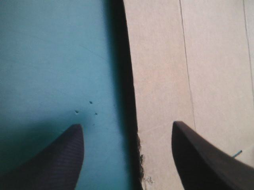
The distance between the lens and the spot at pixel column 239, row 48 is 31.4 centimetres.
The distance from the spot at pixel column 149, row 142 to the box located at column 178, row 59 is 9.9 centimetres.
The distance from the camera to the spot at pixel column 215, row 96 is 26.5 centimetres.
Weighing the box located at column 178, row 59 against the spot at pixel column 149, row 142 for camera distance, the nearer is the spot at pixel column 149, row 142.
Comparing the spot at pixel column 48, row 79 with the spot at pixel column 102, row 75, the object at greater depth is the spot at pixel column 102, row 75.
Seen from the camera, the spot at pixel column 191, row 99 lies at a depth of 23.4 centimetres.
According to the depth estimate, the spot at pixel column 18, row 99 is 12.8 centimetres from the camera.
